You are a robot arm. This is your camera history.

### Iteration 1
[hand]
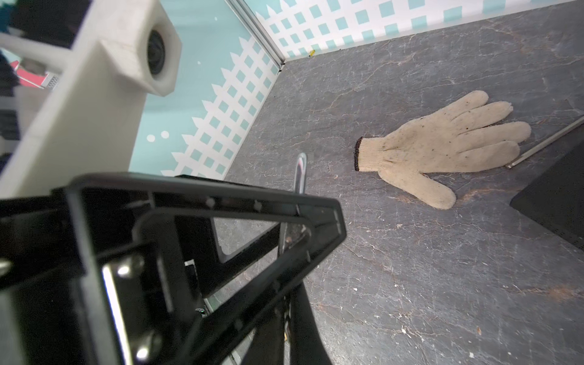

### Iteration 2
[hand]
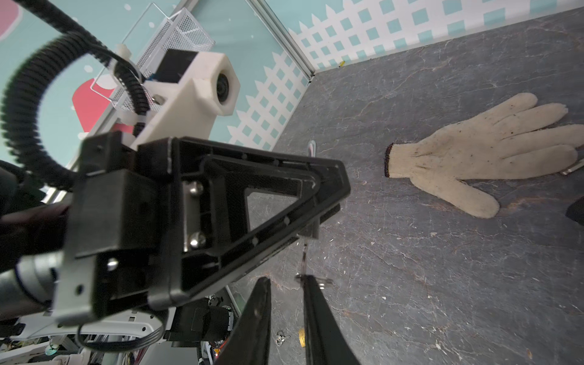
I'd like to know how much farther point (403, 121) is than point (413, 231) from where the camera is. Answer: Roughly 100 mm farther from the camera.
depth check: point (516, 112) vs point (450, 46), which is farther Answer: Point (450, 46), I'd say.
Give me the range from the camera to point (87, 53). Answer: It's about 113 mm away.
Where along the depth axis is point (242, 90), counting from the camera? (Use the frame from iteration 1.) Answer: Its depth is about 738 mm.
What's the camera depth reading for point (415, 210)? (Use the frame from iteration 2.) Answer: That's 324 mm.
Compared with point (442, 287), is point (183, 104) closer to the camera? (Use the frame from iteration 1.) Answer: nope
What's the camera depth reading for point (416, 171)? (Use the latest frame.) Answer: Around 342 mm.
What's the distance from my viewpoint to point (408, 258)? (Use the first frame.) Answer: Somewhere near 288 mm.
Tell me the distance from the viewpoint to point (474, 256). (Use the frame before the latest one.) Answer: Somewhere near 249 mm.
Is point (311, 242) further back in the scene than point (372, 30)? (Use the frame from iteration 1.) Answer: nope
